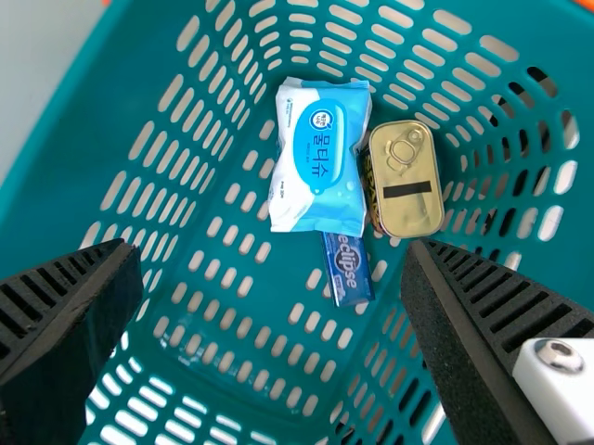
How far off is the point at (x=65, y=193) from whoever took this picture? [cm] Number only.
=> 17.7
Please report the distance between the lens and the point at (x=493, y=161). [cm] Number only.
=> 28.3
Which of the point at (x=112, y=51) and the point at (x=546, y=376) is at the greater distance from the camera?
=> point at (x=112, y=51)
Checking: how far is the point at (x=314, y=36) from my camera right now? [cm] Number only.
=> 29.2
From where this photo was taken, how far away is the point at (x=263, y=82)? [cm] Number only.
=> 32.8
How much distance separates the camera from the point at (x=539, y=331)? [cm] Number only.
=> 7.5
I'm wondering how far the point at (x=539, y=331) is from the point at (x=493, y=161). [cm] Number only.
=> 24.2
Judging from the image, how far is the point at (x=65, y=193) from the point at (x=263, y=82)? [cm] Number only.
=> 20.5
